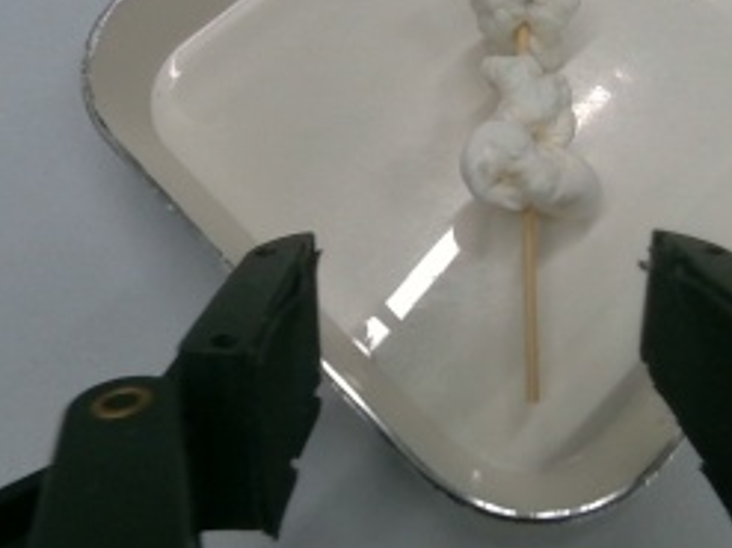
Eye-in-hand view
How far is it from the spot at <371, 205> over to the spot at <360, 345> in cm? Tell me briefly.
Best guess: 3.2 cm.
How far is it from the white square tray at pixel <128, 37> over to the spot at <567, 10> in cm? Tell me briefly.
Best guess: 10.3 cm.
How far is it from the spot at <443, 66> over to the thin wooden skewer at pixel <531, 279> in cm? Tell me briefly.
Best guess: 5.8 cm.
How far is it from the spot at <152, 484> over to the spot at <182, 312> in cm? Tell me briefly.
Best guess: 9.0 cm.
